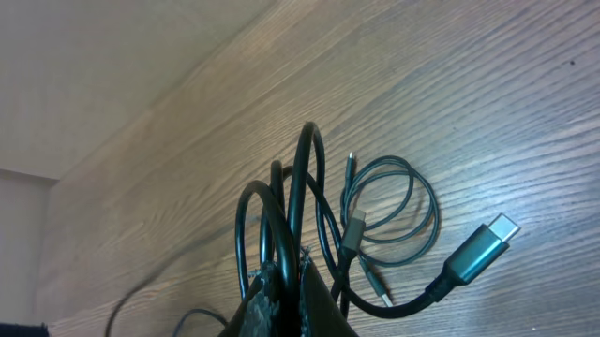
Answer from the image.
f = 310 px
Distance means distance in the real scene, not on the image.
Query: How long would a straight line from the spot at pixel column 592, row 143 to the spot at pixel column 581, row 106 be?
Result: 3.3 centimeters.
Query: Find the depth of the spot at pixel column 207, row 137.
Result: 51.8 centimeters.
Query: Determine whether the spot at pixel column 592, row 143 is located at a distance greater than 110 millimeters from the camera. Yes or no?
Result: Yes.
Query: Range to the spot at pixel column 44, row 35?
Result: 47.8 centimeters.
